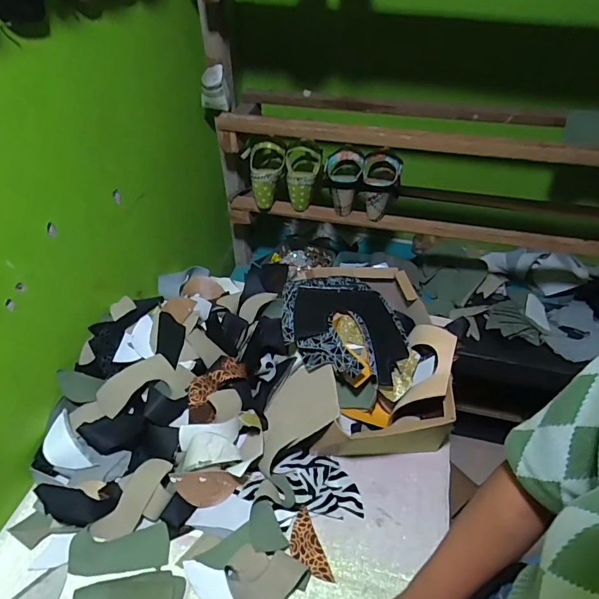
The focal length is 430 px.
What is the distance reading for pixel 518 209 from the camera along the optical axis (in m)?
1.090

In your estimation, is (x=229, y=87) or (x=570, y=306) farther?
(x=570, y=306)

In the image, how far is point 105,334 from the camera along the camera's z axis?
0.718m

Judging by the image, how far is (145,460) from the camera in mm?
649

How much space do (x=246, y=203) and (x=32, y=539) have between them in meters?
0.763

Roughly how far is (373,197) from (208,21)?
1.559 ft

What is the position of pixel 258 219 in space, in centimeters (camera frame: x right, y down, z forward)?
(-12.6, -24.4, 130.7)

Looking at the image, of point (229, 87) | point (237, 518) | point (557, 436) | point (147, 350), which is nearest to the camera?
point (557, 436)

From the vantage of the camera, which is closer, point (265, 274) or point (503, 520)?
point (503, 520)

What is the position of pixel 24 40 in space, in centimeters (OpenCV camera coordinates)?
(-32.3, -30.4, 50.1)

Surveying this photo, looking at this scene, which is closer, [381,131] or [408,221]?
[381,131]

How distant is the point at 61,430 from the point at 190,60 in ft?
2.464

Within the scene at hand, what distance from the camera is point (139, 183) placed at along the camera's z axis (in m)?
0.861

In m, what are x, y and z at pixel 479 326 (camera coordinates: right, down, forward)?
(0.445, 0.067, 1.051)

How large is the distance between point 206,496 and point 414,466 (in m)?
0.323

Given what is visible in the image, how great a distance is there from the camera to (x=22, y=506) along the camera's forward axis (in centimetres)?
59.5

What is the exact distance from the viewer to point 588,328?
1039 millimetres

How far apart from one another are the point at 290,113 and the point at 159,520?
3.008 ft

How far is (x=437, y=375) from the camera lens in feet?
2.176

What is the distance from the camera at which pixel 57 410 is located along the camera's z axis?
0.684 m

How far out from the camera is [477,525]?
0.421 metres

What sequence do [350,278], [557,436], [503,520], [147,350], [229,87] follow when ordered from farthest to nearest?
1. [229,87]
2. [350,278]
3. [147,350]
4. [503,520]
5. [557,436]

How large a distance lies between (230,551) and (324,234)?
96.9cm
